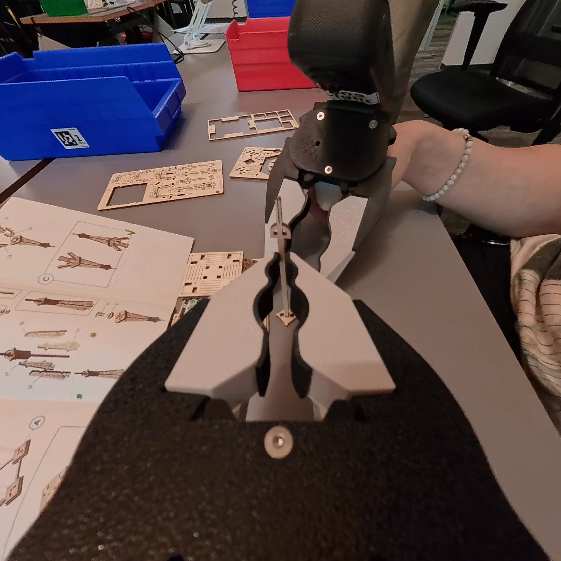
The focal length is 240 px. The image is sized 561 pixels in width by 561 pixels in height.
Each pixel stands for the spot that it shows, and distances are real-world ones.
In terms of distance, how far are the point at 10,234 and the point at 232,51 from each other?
57.8 centimetres

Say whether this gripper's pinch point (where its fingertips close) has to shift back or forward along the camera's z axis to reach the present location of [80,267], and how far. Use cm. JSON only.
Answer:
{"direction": "forward", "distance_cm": 5.7}

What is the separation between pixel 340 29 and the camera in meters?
0.10

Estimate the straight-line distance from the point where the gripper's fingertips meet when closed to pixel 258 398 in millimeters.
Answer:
103

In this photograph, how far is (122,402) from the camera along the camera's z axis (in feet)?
0.20

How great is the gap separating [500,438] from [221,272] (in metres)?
0.22

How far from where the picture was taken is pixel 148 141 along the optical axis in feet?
1.26

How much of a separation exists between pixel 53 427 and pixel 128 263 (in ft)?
0.44

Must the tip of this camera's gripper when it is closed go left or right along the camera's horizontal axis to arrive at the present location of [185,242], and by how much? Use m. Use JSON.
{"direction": "left", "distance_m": 0.105}

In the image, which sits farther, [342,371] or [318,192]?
[318,192]

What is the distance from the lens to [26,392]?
164 mm

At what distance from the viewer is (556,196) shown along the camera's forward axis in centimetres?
25.3

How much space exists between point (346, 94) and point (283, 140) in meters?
0.28

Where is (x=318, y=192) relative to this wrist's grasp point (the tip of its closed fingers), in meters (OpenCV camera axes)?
(0.034, -0.064, 0.057)

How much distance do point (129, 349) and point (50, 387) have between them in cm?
5.4

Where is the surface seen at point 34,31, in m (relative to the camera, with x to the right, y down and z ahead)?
(-2.309, -2.342, 2.213)

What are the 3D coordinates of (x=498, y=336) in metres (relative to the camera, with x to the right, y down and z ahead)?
(0.175, 0.045, 0.189)

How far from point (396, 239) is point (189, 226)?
0.786ft

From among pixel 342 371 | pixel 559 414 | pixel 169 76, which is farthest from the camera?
pixel 169 76

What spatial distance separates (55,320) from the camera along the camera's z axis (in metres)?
0.18

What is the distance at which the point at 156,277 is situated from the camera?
0.746 feet

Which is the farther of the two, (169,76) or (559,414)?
(169,76)

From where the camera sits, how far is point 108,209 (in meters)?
0.31

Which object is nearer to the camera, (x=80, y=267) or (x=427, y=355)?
(x=427, y=355)

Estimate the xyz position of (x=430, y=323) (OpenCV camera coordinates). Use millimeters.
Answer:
(127, 36, 198)

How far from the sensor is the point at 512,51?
1.17 meters

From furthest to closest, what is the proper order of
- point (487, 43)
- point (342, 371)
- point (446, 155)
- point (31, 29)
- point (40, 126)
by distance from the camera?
point (487, 43)
point (31, 29)
point (40, 126)
point (446, 155)
point (342, 371)
